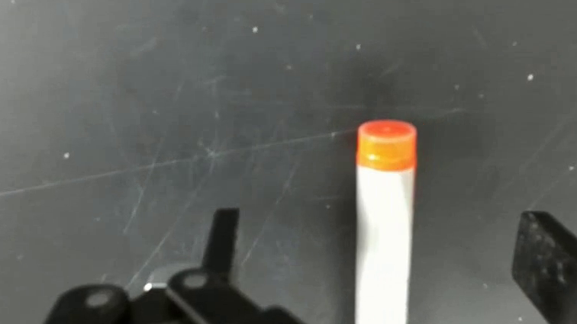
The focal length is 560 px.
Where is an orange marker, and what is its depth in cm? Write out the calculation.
Position in the image: (385, 237)
Edges: (356, 238), (411, 240)
Apparent size = √((411 − 356)² + (240 − 238)²) = 55 px
Real size ≈ 1.6 cm
Distance = focal length × real size / apparent size = 560 × 1.6 / 55 = 16.3 cm
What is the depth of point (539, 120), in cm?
17.1
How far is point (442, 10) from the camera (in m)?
0.155
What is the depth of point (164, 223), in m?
0.175
